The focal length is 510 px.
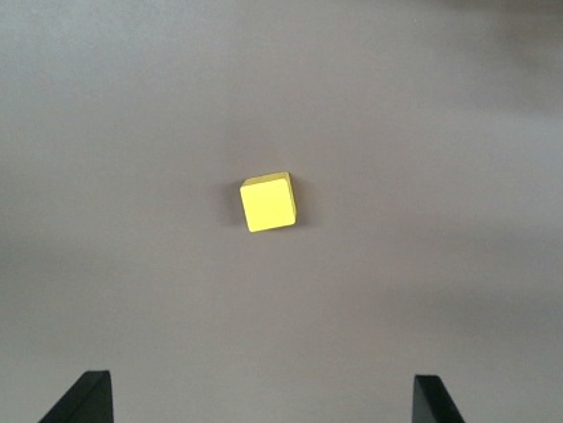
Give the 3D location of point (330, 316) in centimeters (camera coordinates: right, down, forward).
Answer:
(5.9, 12.4, 60.9)

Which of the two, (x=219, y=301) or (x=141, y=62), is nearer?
(x=141, y=62)

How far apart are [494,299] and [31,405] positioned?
1.926 ft

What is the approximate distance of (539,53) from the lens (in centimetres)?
52.5

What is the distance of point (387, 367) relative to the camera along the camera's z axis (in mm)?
621

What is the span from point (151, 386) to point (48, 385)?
0.130 meters

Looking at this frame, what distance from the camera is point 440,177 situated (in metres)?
0.563

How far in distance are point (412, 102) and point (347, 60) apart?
3.29 inches

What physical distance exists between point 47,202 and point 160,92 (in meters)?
0.185

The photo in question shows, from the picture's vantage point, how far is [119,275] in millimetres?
611

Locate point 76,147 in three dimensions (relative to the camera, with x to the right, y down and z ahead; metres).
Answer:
(-0.229, -0.071, 0.578)

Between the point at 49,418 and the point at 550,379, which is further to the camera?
the point at 550,379

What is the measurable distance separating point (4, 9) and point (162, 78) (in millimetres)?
180

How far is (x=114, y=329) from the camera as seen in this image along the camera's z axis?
0.628 m

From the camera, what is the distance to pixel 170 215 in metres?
0.591

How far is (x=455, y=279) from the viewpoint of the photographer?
589 millimetres

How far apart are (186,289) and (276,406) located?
0.186m

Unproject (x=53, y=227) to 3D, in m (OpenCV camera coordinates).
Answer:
(-0.263, 0.018, 0.602)

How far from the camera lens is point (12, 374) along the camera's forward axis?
0.651 meters

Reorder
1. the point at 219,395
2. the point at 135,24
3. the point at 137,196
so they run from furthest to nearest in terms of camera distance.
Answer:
the point at 219,395, the point at 137,196, the point at 135,24

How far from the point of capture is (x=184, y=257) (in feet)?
1.974

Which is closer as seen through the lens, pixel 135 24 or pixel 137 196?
pixel 135 24

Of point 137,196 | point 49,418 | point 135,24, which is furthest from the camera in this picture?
point 137,196
